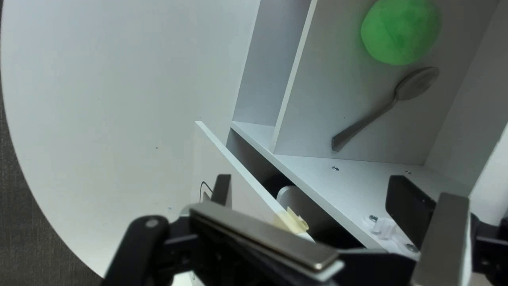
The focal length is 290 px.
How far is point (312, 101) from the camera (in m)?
0.294
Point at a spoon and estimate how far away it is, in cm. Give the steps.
Position in the image: (416, 84)
Opposite edges: (331, 142), (438, 68)
Size in pixels = sqrt((438 - 331)^2 + (142 - 68)^2) = 130 px
Real size ≈ 15.9 cm
Distance from the camera = focal length * real size / size in pixels = 290 * 15.9 / 130 = 35.5 cm
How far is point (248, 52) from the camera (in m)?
0.360
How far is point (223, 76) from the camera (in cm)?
43.1
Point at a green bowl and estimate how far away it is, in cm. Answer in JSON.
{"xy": [401, 31], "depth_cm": 25.4}
